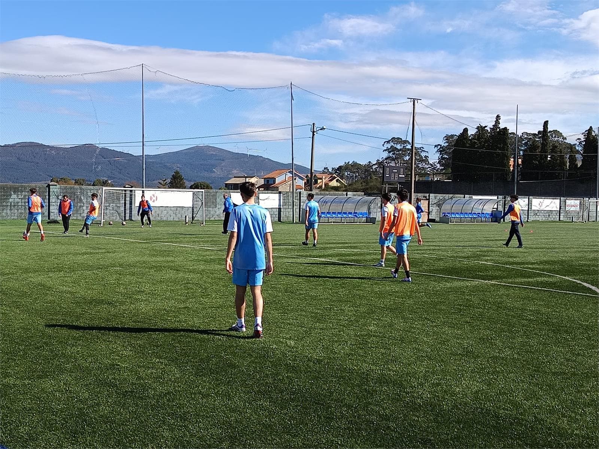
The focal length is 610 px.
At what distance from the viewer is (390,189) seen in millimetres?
71062

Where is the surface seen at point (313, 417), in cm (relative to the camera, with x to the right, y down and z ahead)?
(11, 154, 482)

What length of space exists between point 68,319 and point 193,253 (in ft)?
32.4

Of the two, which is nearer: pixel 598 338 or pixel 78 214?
pixel 598 338

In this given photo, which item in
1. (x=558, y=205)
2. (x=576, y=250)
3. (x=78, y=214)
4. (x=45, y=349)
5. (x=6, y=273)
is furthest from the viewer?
(x=558, y=205)

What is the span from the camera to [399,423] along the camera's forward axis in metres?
4.72

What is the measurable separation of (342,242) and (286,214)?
23861 mm

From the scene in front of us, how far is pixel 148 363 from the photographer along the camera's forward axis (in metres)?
6.23

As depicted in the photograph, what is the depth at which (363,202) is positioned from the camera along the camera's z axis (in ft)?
155

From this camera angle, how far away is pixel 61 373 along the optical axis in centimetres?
582

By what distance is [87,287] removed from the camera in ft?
36.2

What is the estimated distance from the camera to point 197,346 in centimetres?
694

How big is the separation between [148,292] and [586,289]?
27.7 feet

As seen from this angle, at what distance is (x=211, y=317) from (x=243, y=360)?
2329 millimetres

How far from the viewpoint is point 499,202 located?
2210 inches

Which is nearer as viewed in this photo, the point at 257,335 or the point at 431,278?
the point at 257,335

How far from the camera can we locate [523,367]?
629cm

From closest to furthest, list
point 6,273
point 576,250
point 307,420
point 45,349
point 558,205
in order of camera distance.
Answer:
point 307,420 → point 45,349 → point 6,273 → point 576,250 → point 558,205

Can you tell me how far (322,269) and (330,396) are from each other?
29.9 feet

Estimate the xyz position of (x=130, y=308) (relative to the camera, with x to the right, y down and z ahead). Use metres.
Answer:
(-2.56, 1.28, 9.17)

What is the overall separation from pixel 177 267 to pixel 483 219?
4426 centimetres

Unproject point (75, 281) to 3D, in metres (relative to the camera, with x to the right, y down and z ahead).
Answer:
(-4.35, 1.11, 11.77)
